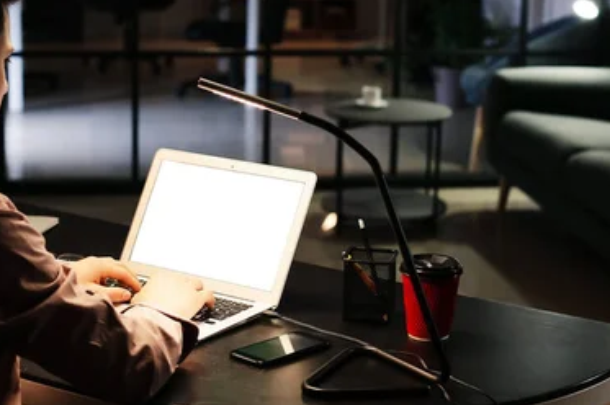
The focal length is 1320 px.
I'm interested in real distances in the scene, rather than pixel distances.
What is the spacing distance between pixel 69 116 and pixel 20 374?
208 inches

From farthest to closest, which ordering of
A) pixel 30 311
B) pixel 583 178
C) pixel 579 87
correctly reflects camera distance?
pixel 579 87 > pixel 583 178 > pixel 30 311

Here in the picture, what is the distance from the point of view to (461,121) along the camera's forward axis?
6409mm

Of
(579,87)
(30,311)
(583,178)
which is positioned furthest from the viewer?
(579,87)

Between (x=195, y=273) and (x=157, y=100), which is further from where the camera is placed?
(x=157, y=100)

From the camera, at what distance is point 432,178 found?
247 inches

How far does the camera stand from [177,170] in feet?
7.33

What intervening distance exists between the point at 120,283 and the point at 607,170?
282cm

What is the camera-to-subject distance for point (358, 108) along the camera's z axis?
17.5 ft

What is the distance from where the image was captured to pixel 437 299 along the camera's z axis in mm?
1956

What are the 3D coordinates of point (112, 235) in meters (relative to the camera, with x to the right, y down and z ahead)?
(-0.36, 0.06, 2.48)

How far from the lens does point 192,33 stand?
5966 mm

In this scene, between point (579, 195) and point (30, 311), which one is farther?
point (579, 195)

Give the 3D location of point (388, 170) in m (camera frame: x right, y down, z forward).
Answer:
(0.40, -0.15, 6.31)

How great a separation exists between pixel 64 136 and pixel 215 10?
1.26 m

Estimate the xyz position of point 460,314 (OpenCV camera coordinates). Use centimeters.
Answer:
(24, 18, 210)

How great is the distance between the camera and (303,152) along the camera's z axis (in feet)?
21.7

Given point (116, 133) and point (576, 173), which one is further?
point (116, 133)

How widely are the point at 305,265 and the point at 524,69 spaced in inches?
143

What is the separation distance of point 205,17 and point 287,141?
36.4 inches

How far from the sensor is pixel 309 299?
216 centimetres

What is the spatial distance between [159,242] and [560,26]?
4366 mm

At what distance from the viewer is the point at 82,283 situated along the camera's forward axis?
6.80 feet
